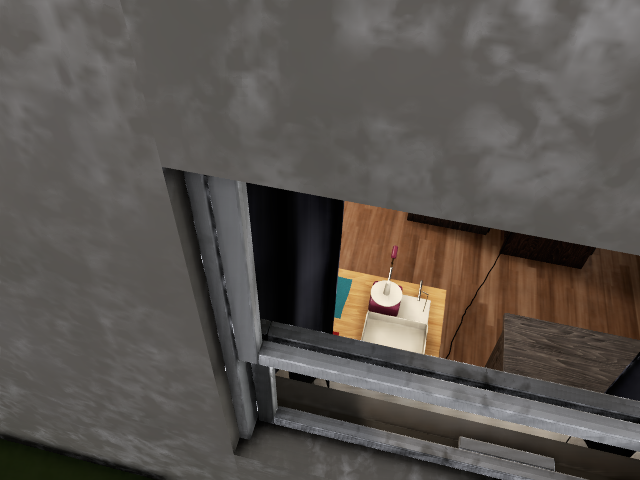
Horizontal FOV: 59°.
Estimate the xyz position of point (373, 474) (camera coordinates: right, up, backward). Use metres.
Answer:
(0.090, -0.395, -0.961)

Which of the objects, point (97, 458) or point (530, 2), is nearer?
point (530, 2)

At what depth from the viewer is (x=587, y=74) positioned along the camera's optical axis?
330 mm

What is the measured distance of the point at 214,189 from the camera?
1.752 feet

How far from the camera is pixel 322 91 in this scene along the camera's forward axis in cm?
38.2

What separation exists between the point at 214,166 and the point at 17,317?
18.60 inches

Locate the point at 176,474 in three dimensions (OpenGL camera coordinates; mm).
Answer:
(-289, -473, -1149)

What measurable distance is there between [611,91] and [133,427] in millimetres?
923

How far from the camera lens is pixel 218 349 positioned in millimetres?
754

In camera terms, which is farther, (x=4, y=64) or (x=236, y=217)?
(x=236, y=217)

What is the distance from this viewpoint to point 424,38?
1.107 ft

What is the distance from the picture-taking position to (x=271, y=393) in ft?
3.015

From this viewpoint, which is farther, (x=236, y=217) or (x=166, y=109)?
(x=236, y=217)

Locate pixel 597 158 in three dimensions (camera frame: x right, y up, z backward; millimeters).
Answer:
(180, 53, -371)

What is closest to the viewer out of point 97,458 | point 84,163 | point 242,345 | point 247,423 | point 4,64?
point 4,64

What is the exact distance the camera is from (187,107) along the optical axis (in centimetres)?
42.0

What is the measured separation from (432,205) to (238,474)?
805 mm

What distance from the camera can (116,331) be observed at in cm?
72.7

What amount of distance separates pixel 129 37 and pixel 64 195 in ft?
0.690

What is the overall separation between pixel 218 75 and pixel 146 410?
68.3 centimetres

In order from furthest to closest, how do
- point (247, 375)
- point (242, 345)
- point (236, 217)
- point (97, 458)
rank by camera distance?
1. point (97, 458)
2. point (247, 375)
3. point (242, 345)
4. point (236, 217)

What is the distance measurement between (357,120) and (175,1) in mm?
139

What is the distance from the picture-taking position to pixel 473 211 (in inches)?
16.95
